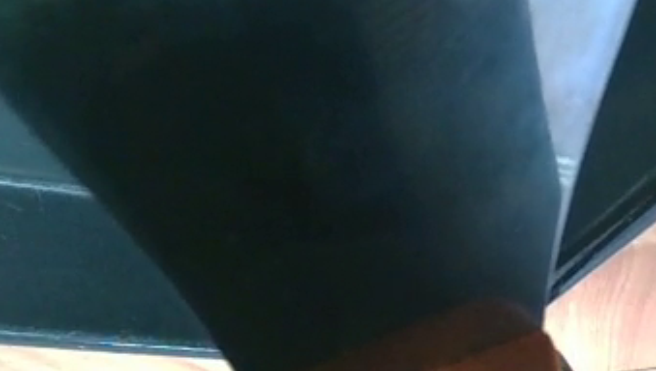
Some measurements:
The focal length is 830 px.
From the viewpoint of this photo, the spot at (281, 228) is 6.2 cm away.
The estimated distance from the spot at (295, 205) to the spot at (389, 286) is 1.1 cm.
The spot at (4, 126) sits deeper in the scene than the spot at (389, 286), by 7.3 cm.
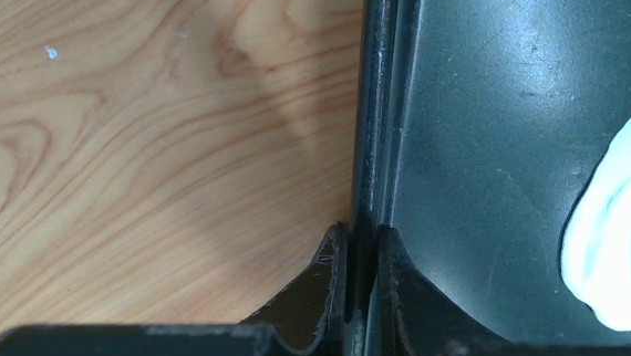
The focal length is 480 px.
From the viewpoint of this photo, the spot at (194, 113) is 13.3 cm away.
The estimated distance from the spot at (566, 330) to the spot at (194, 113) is 15.2 cm.
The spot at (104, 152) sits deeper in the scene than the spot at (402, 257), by 2.2 cm.
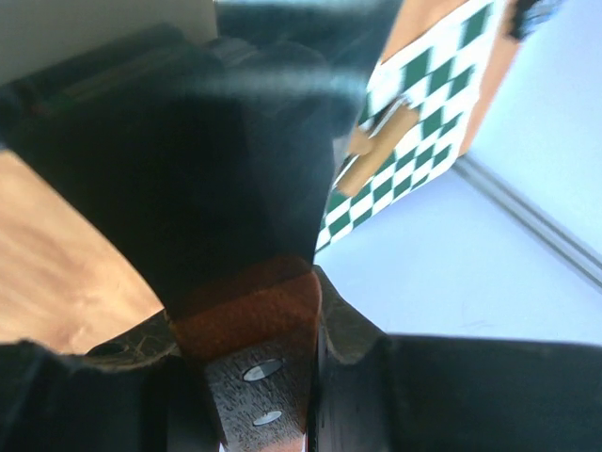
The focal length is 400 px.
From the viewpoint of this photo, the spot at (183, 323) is 7.4 cm away.
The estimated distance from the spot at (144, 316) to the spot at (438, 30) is 38.1 cm.
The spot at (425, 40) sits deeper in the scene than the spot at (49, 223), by 11.5 cm.
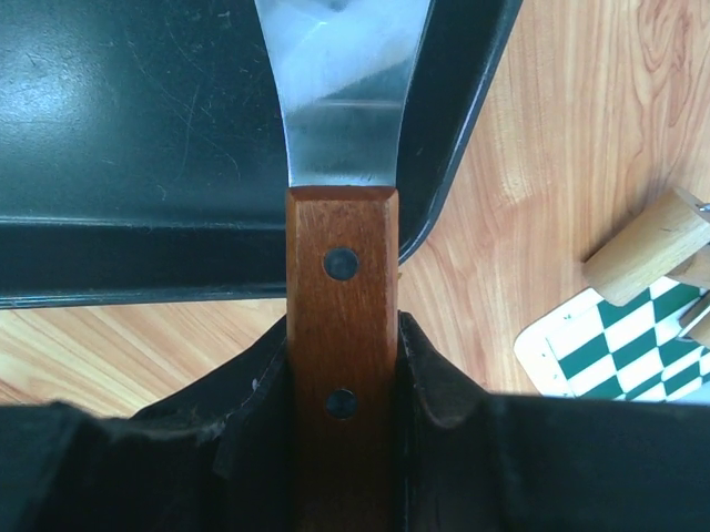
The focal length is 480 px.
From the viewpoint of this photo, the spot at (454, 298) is 24.8 cm away.
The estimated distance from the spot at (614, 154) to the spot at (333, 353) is 18.8 cm.
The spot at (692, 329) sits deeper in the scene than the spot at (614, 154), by 11.0 cm.
